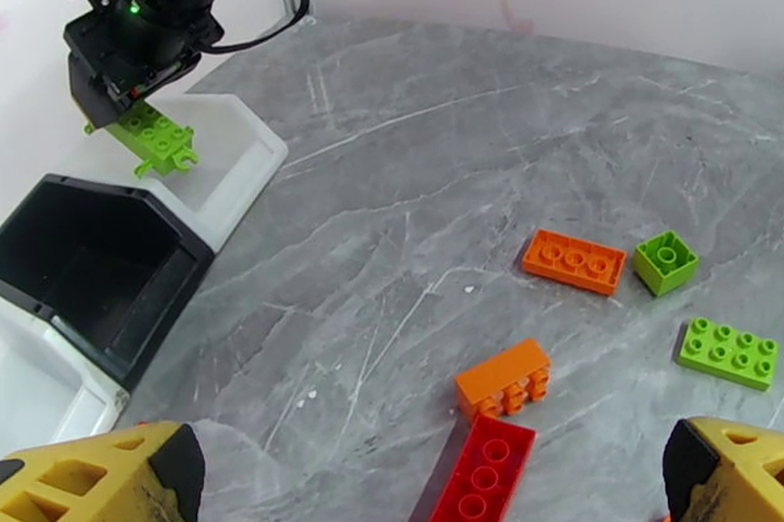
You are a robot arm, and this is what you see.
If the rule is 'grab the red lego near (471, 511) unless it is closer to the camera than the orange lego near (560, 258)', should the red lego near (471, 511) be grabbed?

no

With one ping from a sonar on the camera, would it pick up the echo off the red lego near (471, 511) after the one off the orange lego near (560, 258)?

no

